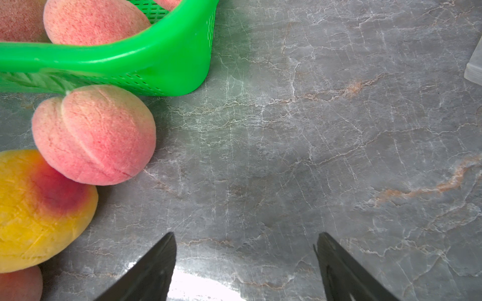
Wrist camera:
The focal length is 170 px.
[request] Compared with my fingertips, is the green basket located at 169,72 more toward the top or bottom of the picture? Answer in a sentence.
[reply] The green basket located at 169,72 is nearer the top of the picture than the fingertips.
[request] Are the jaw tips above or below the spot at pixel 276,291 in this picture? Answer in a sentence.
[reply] The jaw tips appear above the spot at pixel 276,291 in the picture.
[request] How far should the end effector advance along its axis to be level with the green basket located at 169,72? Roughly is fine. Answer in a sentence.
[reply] Measured along the approach axis, the fingertips are short of the green basket located at 169,72 by 78 millimetres.
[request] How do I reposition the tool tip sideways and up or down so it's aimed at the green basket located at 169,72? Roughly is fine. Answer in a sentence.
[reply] In its own frame, the gripper should go toward the green basket located at 169,72 by 58 millimetres to the left and 77 millimetres up.
